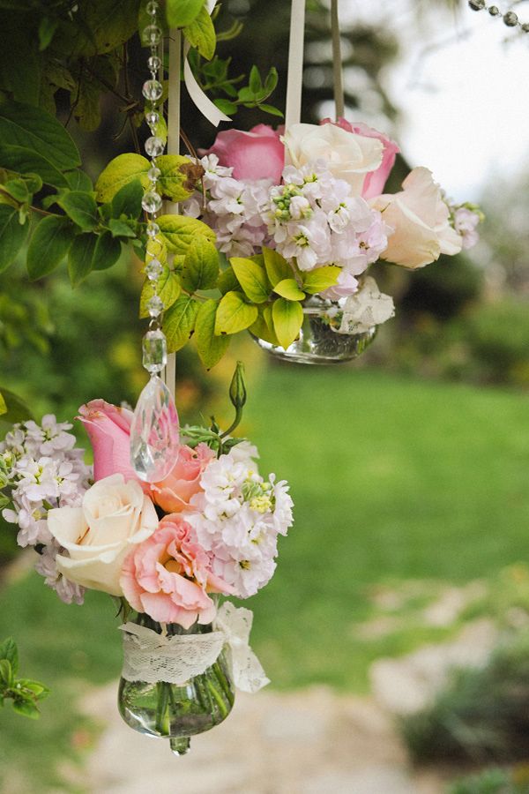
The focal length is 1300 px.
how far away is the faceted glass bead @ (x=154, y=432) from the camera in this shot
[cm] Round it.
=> The depth is 67 centimeters.
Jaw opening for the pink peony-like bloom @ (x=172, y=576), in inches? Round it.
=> About 2 inches.
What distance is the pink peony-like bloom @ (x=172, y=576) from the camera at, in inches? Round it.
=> Maybe 27 inches.
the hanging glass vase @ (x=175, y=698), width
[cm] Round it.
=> My estimate is 6 centimeters.
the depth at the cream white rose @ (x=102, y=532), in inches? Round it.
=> The cream white rose @ (x=102, y=532) sits about 27 inches away.
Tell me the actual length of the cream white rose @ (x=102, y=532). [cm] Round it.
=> I'd say 6 centimeters.
